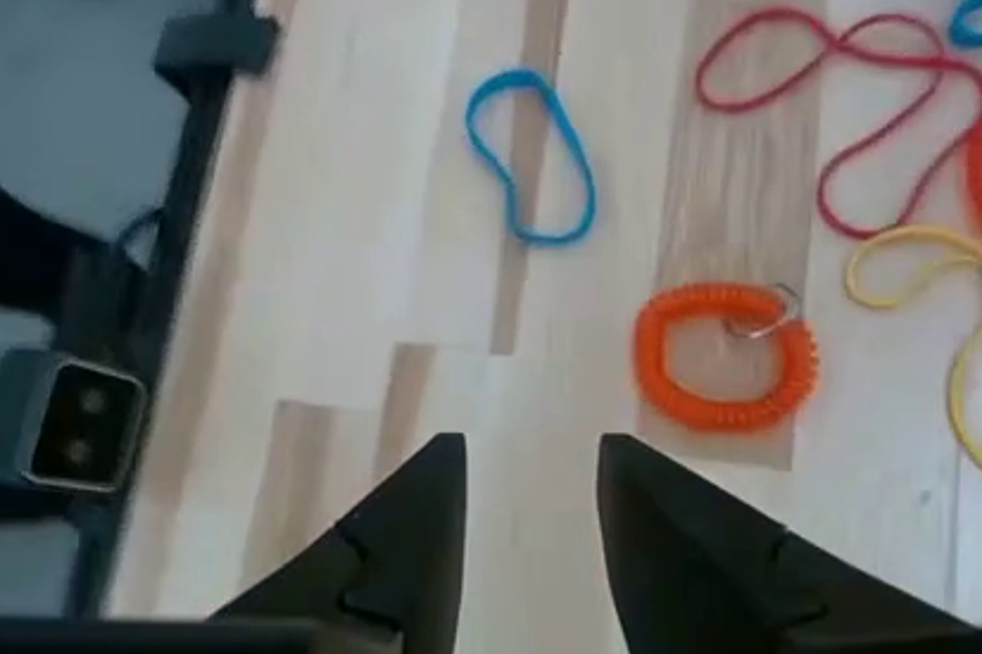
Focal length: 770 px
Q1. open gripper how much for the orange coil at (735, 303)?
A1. I'd put it at 5 cm.

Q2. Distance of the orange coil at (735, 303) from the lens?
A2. 24 cm, roughly.

